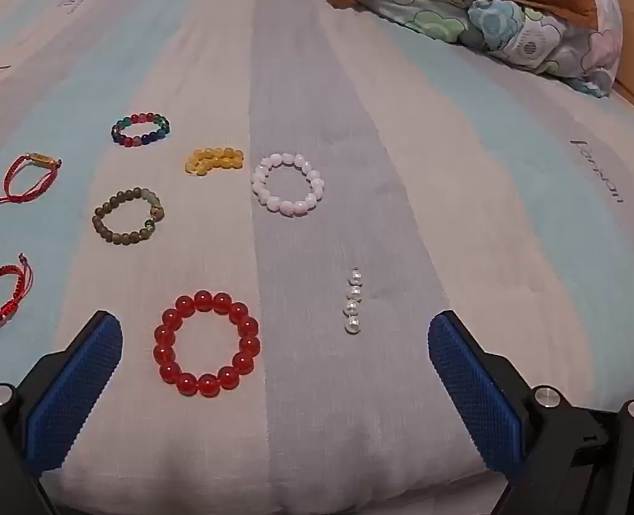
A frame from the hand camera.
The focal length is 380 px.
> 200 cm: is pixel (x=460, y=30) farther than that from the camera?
no
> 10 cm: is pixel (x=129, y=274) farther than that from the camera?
yes
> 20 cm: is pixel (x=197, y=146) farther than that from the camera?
yes
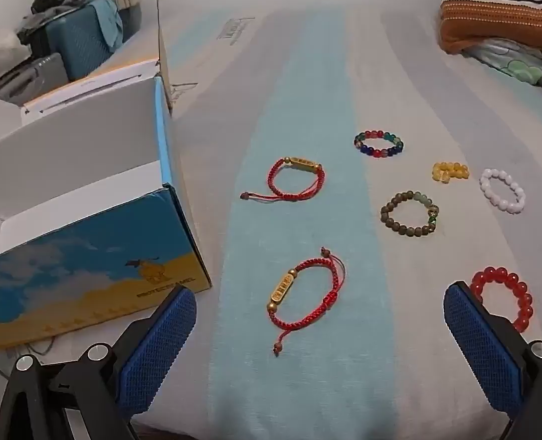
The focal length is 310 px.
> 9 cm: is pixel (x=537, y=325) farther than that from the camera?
yes
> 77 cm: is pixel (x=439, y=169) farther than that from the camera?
no
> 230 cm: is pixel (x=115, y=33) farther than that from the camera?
no
